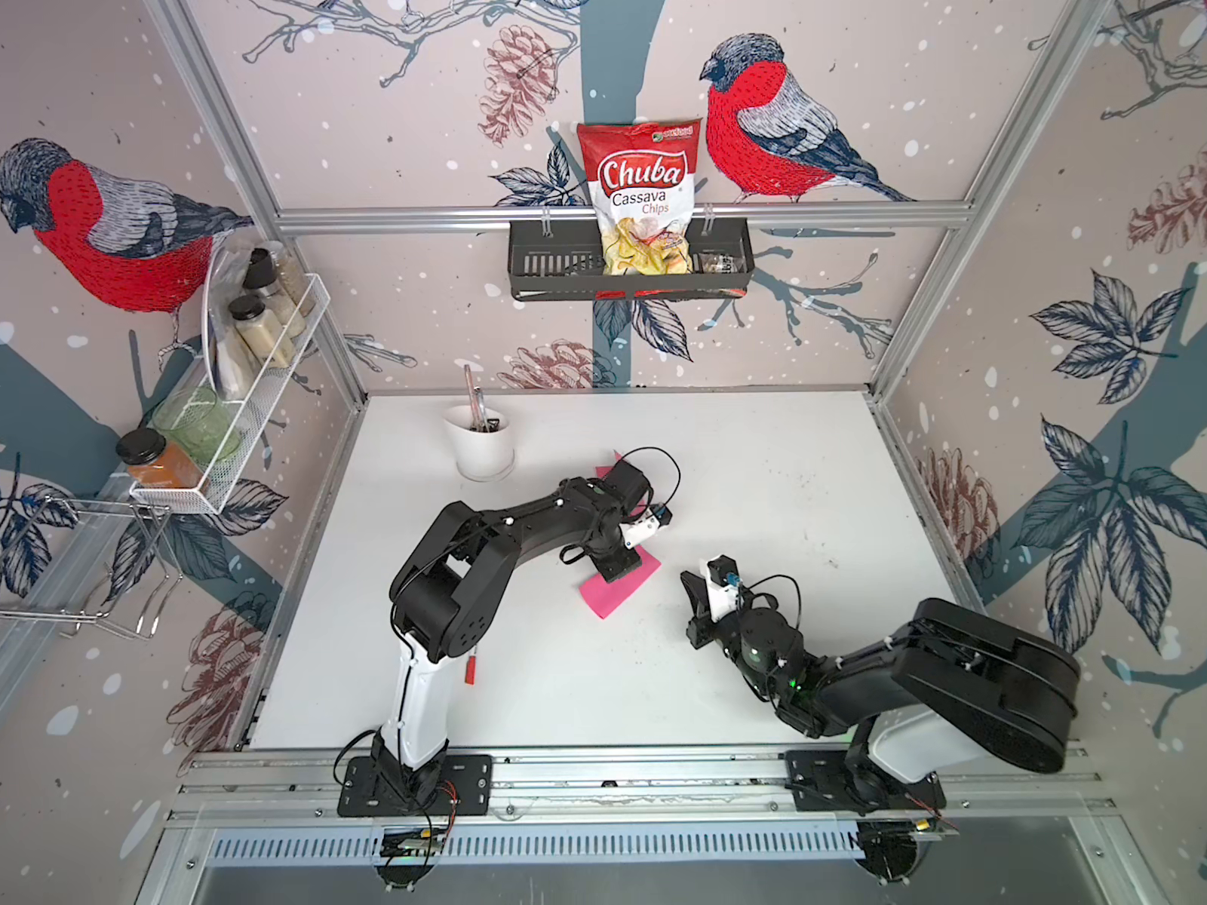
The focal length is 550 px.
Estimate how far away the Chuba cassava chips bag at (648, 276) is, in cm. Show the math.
Real size ≈ 14.4 cm
Edge pixels: (603, 277), (692, 274)
Size in the image = √((692 − 603)² + (277 − 274)²) = 89 px
Depth = focal length × real size ÷ size in the image = 550 × 14.4 ÷ 89 = 89.0 cm
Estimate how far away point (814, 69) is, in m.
0.819
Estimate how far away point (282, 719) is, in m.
0.829
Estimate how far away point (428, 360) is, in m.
1.228
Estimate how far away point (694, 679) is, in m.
0.845
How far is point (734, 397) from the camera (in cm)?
122.8
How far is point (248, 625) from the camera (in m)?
0.897
